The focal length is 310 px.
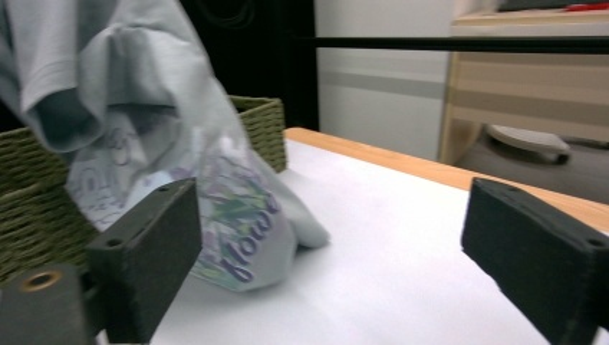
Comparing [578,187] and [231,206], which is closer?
[231,206]

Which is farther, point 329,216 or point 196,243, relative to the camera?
point 329,216

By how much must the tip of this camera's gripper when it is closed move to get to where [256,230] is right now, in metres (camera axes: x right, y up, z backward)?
(-0.049, -0.043, -0.152)

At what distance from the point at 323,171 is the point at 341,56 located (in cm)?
134.3

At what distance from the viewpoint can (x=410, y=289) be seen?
0.295 m

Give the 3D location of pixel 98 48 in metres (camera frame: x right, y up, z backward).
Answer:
(-0.157, 0.095, -0.236)

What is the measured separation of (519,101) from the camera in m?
1.283

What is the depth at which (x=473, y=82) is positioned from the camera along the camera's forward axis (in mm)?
1364

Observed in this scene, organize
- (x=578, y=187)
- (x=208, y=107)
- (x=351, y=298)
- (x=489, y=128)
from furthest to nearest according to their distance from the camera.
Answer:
(x=489, y=128), (x=578, y=187), (x=351, y=298), (x=208, y=107)

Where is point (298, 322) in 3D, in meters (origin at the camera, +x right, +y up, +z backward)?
(-0.005, -0.133, -0.275)

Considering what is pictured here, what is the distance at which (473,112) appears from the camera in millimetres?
1423

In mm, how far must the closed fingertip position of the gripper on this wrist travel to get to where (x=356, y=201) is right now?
323

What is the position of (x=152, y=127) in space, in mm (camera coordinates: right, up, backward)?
(-133, 40, -275)

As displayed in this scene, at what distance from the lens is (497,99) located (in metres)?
1.334

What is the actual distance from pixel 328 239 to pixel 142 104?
0.235m

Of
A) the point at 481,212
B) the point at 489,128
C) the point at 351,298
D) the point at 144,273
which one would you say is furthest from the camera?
the point at 489,128

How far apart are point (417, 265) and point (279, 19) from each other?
1.406 metres

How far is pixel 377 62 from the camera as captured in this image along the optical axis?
157.5 cm

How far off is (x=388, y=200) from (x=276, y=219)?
0.209m

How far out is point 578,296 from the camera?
6.3 centimetres

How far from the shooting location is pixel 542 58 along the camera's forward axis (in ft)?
3.826

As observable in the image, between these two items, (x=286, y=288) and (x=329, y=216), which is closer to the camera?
(x=286, y=288)

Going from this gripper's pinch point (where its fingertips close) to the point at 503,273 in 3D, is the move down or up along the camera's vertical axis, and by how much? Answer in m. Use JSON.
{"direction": "down", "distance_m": 0.021}

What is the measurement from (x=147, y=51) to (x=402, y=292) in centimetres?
30.3

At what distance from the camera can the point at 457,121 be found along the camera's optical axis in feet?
5.102

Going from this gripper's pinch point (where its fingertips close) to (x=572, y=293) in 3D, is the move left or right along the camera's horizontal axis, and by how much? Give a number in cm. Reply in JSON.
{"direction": "right", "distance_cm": 4.6}

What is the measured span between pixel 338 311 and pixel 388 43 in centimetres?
112.7
